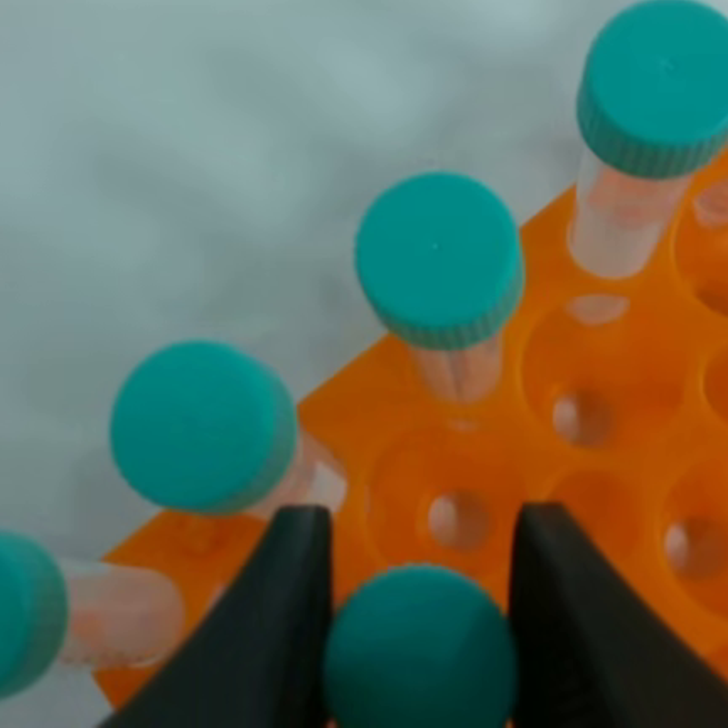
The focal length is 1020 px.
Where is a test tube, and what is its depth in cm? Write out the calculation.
Location: (417, 658)
Edges: (326, 647), (513, 647)
Size in the image = 513 - 326 = 187 px
True size ~ 1.8 cm
Distance = focal length * true size / size in the image = 1020 * 1.8 / 187 = 9.8 cm
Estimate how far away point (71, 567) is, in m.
0.133
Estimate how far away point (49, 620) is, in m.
0.122
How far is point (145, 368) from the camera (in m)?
0.125
